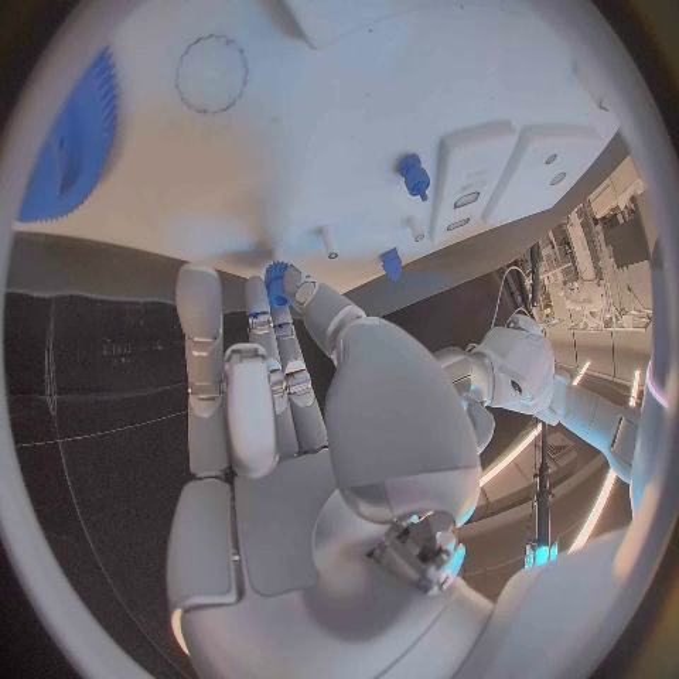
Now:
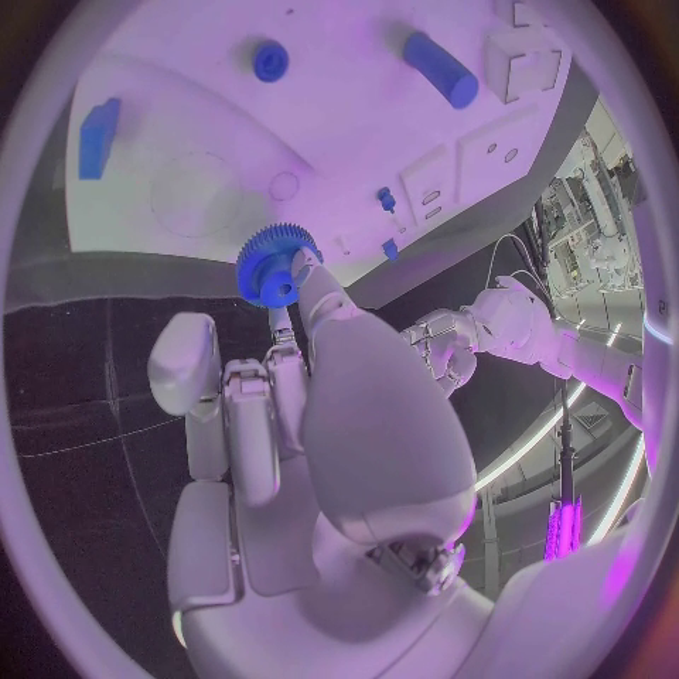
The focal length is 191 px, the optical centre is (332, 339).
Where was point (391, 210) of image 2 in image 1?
[422, 195]
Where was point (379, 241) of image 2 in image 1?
[380, 247]
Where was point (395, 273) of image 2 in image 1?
[384, 292]
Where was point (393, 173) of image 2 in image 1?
[438, 134]
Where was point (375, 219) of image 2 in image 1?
[383, 210]
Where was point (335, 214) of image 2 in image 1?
[324, 179]
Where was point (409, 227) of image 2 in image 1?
[426, 235]
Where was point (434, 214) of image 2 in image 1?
[458, 226]
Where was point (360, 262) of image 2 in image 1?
[346, 272]
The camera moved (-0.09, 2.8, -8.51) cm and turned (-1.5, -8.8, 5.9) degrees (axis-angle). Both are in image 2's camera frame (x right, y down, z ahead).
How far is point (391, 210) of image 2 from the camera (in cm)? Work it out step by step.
Match in image 1: (422, 195)
Lens distortion: too large to triangulate
Depth: about 16.3 cm
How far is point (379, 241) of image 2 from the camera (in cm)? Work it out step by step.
Match in image 1: (380, 247)
Lens distortion: too large to triangulate
Depth: about 25.5 cm
